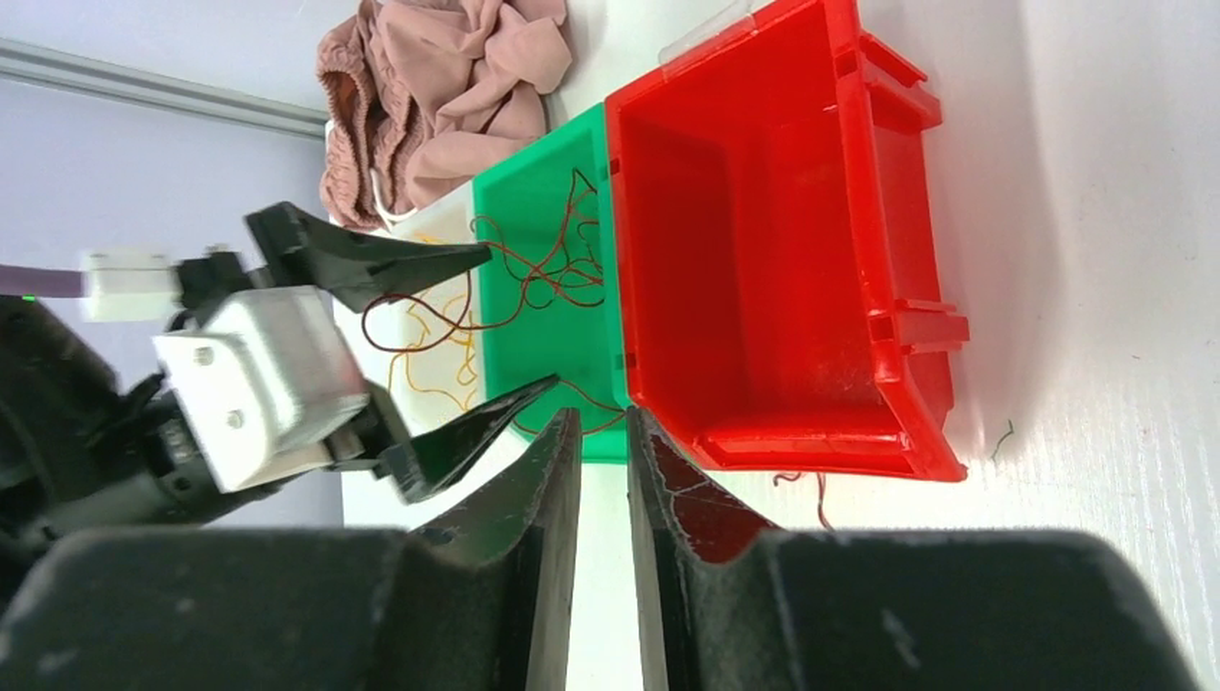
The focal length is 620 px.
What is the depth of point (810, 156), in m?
0.295
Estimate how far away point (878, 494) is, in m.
0.276
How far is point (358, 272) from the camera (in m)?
0.267
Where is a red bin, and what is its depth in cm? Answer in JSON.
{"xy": [750, 216], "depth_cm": 32.0}
